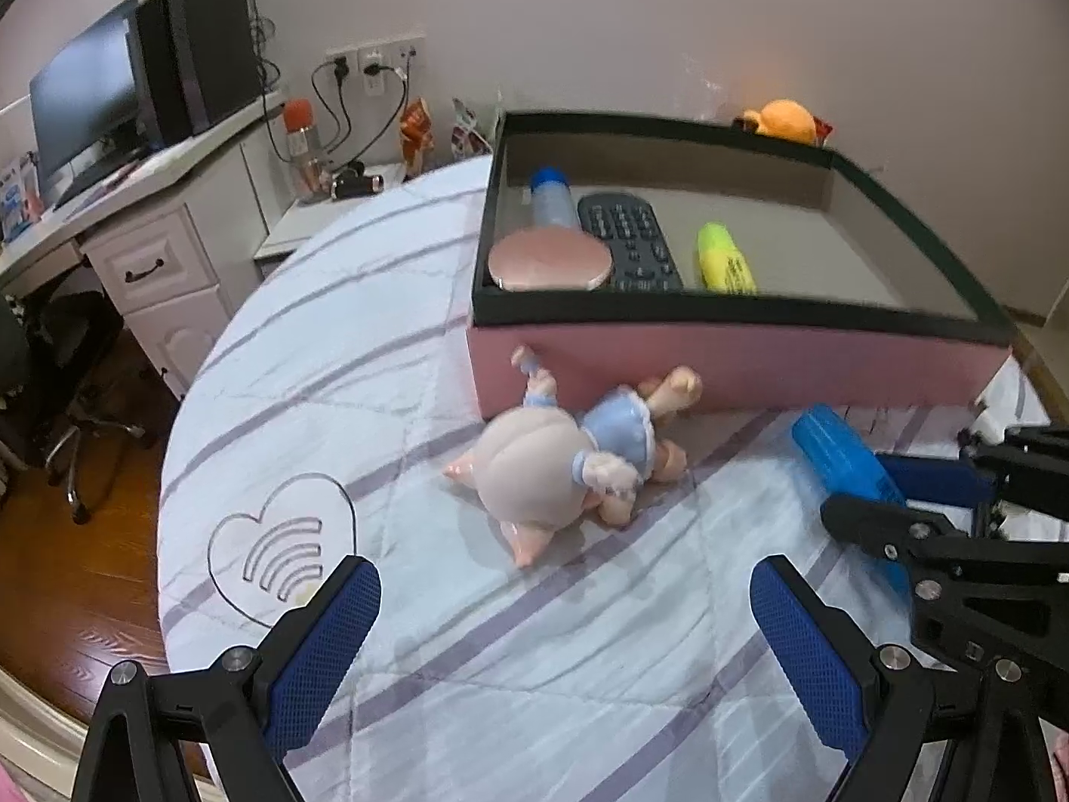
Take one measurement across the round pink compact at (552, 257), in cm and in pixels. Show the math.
Physical span: about 4.4 cm
Opposite edges: (488, 258), (611, 257)
Span in the image = sqrt((611 - 488)^2 + (258 - 257)^2) = 123 px
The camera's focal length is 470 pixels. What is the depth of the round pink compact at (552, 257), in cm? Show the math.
Distance from the camera = focal length * physical span / span in the image = 470 * 4.4 / 123 = 16.8 cm
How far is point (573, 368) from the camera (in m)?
0.161
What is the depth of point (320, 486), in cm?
15.2
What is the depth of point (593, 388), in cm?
16.9
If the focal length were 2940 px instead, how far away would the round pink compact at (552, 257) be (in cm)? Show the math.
Distance from the camera = focal length * physical span / span in the image = 2940 * 4.4 / 123 = 105.2 cm
